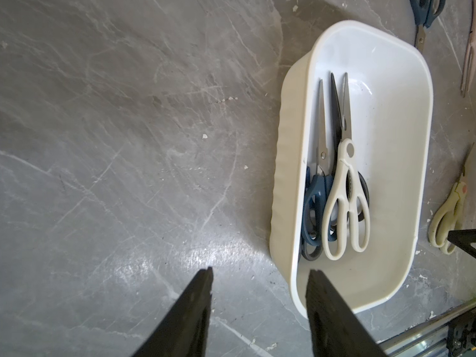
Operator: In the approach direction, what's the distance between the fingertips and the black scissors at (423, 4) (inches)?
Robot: Around 11.6 inches to go.
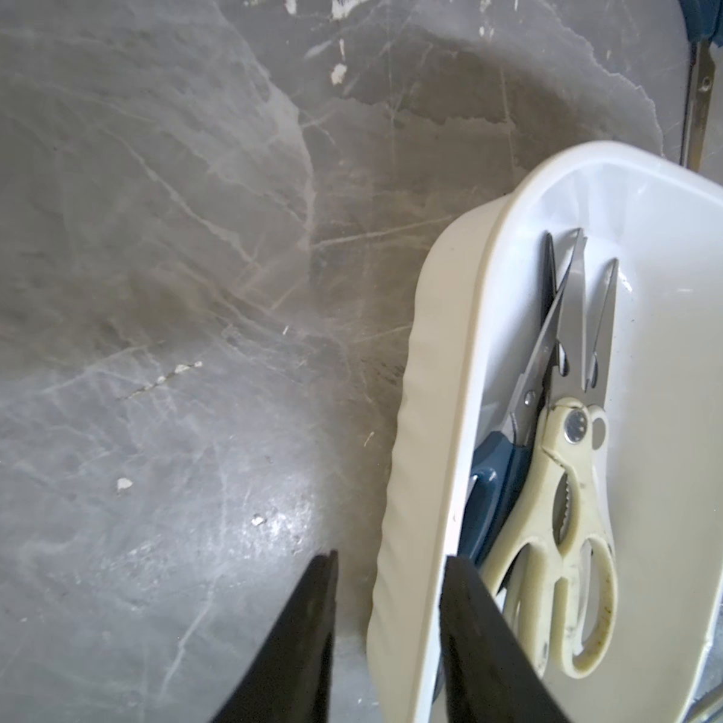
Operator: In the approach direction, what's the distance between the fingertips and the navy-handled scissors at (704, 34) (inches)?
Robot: Around 7.8 inches to go.
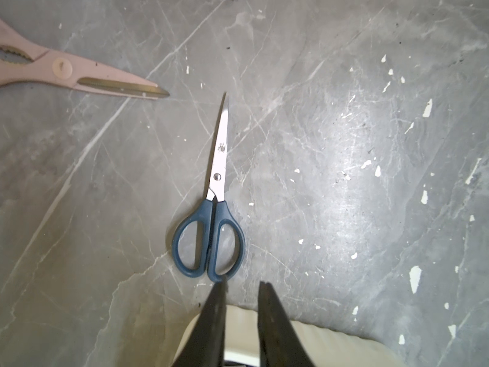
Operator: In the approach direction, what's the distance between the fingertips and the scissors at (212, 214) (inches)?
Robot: Around 3.8 inches to go.
